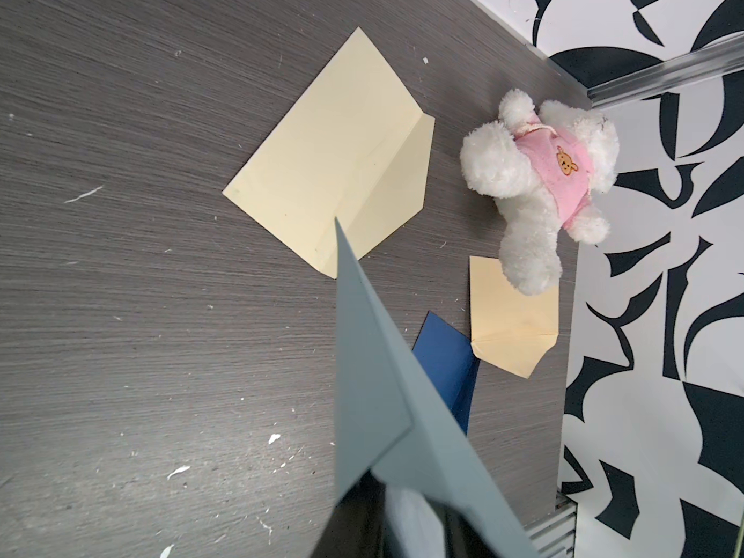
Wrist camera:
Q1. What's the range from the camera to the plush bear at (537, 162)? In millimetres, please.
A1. 452 millimetres.

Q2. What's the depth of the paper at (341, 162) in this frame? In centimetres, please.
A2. 36.8 centimetres.

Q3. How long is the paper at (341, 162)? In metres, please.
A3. 0.217 metres.

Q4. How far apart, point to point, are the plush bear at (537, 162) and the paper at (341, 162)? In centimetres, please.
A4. 24.6 centimetres.

